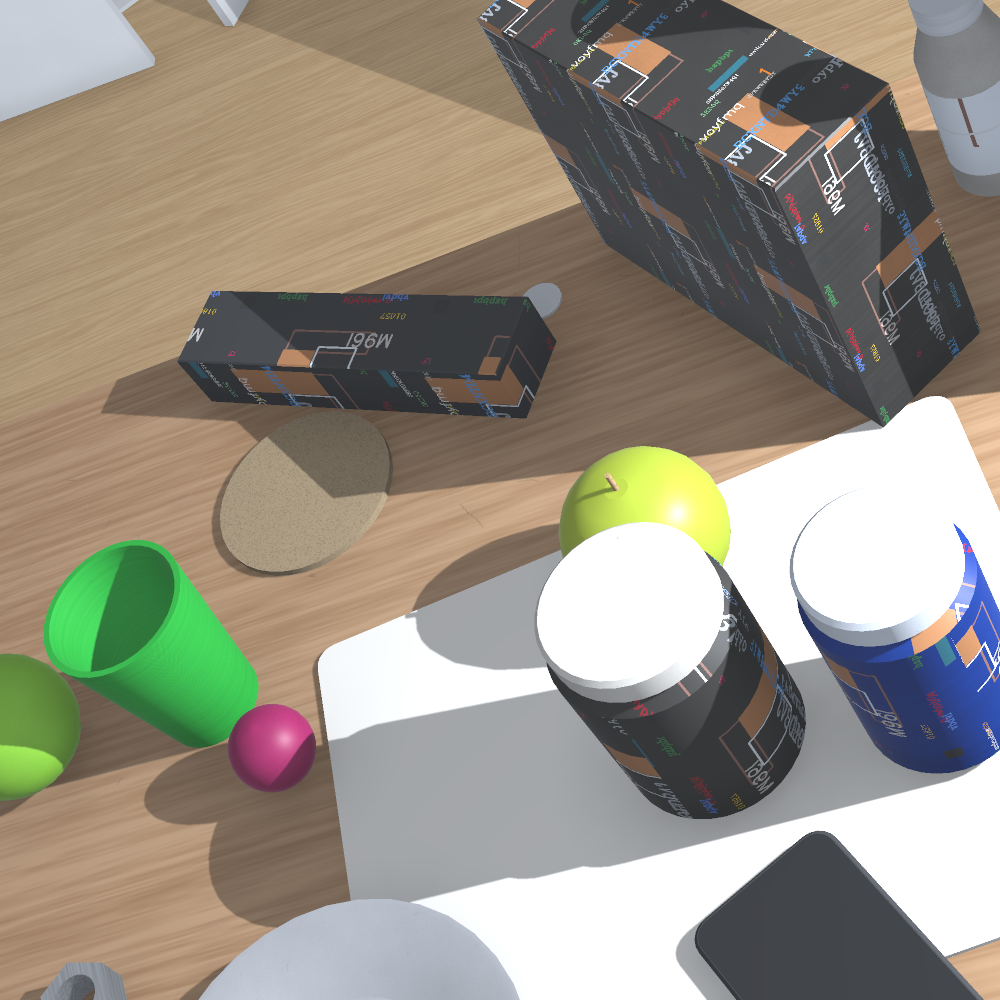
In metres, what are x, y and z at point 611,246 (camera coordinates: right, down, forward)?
(0.056, -0.128, 1.021)

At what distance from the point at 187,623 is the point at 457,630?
12.4 cm

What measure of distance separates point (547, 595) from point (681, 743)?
76 mm

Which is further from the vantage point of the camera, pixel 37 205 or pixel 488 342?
pixel 37 205

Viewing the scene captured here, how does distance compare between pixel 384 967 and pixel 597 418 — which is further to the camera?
pixel 597 418

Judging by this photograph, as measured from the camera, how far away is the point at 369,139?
2285 mm

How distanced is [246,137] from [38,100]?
0.36 m

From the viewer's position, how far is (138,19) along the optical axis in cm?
261.5

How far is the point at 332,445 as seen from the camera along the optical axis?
1026 millimetres

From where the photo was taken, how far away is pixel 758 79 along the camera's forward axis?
2.661ft

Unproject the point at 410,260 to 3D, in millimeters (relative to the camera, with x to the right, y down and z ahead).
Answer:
(-95, -254, 2145)

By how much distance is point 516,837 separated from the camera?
85.4 cm

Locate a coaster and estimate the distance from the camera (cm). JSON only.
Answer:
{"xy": [306, 493], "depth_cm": 101.5}

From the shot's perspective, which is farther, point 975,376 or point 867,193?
point 975,376

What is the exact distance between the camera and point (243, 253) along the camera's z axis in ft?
7.43

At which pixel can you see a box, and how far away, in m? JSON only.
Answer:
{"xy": [748, 182], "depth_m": 0.790}

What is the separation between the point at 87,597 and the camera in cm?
93.2

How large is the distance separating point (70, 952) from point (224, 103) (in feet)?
5.47

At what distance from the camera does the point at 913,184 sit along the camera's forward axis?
0.82m
